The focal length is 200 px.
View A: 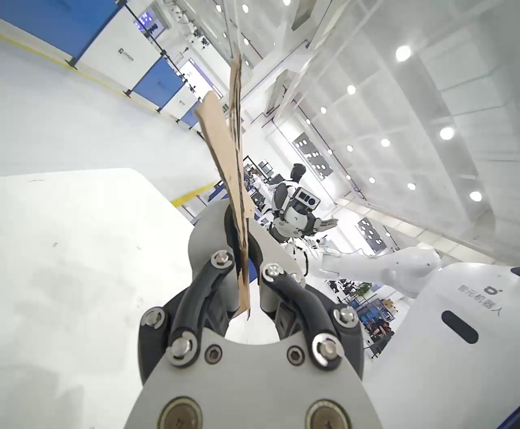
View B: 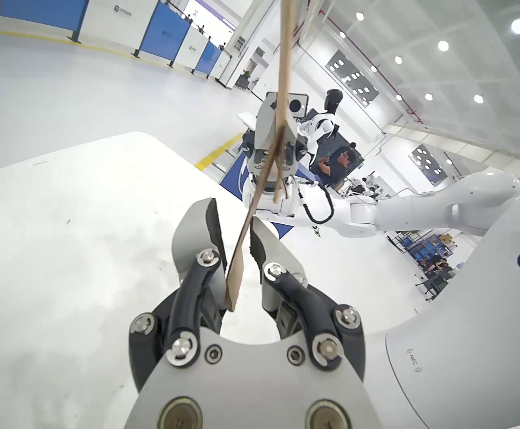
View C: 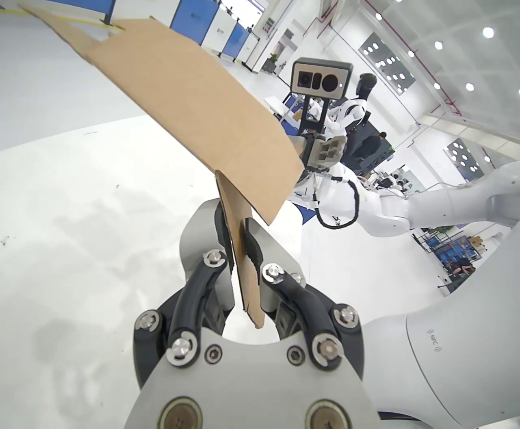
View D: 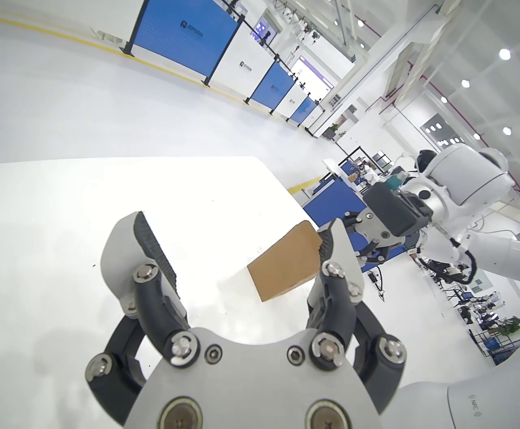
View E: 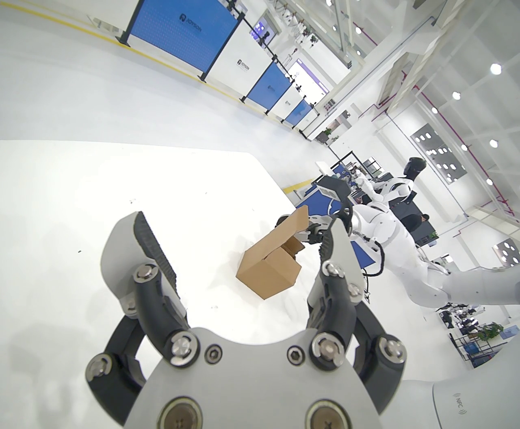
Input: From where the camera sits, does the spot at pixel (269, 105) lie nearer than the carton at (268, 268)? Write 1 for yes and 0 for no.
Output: 0
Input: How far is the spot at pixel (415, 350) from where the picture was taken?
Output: 3.1 meters
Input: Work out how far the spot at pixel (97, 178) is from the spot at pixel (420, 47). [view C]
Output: 7.8 meters
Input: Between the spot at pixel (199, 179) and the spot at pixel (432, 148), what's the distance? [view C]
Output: 7.7 meters
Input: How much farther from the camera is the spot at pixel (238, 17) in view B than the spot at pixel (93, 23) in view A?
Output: 2.6 meters
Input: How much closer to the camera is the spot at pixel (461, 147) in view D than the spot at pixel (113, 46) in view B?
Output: 2.6 meters
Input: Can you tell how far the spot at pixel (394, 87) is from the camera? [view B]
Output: 5.7 meters
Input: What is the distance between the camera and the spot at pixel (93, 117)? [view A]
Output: 2.1 meters
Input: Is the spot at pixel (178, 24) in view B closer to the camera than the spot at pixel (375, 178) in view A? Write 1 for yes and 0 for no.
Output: 1
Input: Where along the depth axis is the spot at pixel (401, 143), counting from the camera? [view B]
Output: 5.9 meters
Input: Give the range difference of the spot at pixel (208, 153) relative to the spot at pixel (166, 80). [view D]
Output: -0.4 meters
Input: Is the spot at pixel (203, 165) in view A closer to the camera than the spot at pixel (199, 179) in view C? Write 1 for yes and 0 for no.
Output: 0
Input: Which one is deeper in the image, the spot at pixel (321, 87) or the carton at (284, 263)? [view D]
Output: the spot at pixel (321, 87)
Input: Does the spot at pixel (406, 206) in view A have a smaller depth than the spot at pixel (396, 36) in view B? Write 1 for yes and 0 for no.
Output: 0
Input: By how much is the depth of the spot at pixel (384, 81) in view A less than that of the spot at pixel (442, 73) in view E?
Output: 0.6 meters
